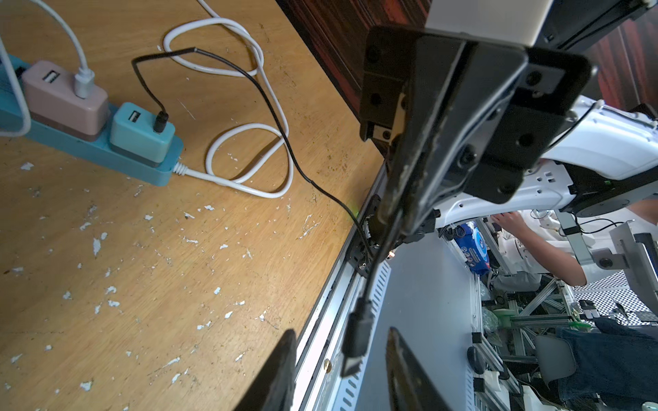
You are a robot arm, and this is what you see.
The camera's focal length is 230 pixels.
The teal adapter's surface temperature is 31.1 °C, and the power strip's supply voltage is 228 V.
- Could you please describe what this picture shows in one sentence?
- A robot gripper hovers at the edge of a worn wooden table that holds a power strip with two plugged-in adapters and some cables, with white robot arm parts and a person in the background.
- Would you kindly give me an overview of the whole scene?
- A wooden tabletop with chipped, pale marks holds a teal power strip with pink and teal adapters, along with white and black cables. Black gripper fingers reach in from the bottom edge, and a black cable runs from the teal adapter toward them. On the right are white and black robotic arm parts, a person's arm and a cluttered area beyond the table.
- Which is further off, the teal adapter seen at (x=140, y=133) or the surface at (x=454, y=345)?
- The surface at (x=454, y=345) lies farther out.
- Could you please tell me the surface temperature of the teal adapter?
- The teal adapter's surface temperature is 31.1 °C.
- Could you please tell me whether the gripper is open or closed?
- It is open.
